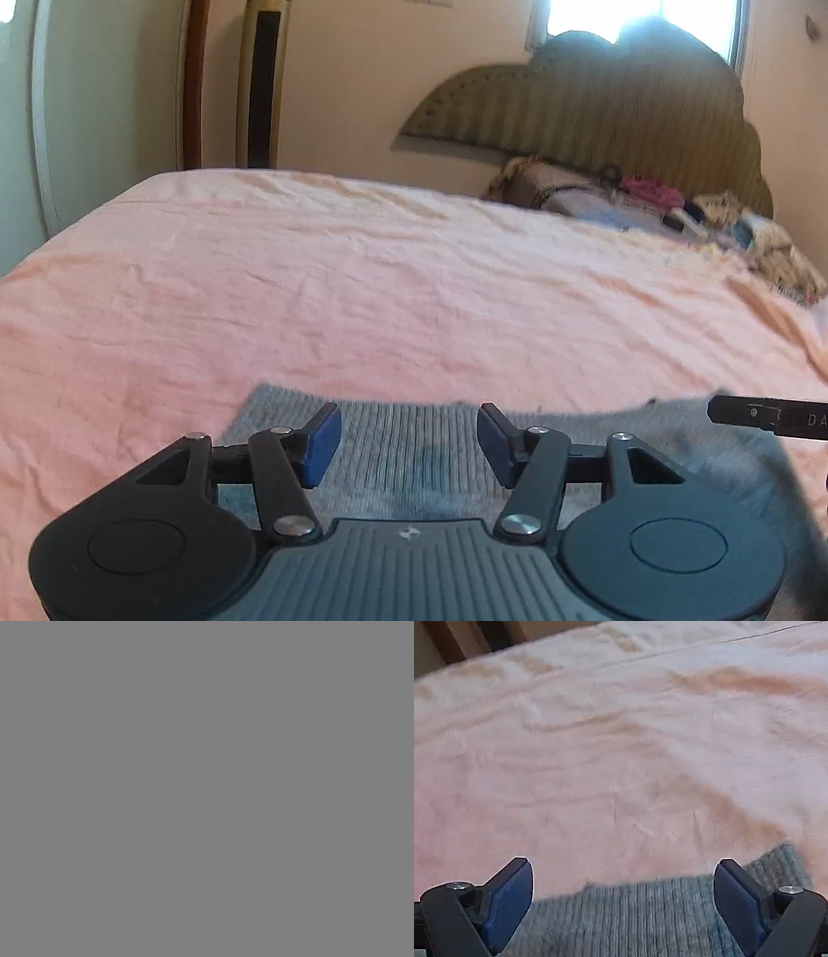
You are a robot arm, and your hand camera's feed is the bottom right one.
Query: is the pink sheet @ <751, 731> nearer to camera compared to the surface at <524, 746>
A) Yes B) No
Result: A
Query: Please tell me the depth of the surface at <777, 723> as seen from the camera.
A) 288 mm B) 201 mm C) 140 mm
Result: A
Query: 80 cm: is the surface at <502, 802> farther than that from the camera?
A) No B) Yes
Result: A
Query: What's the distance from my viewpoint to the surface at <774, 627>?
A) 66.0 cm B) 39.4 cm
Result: B
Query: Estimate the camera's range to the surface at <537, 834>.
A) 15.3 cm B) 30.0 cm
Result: B
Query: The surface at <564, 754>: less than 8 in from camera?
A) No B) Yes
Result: A
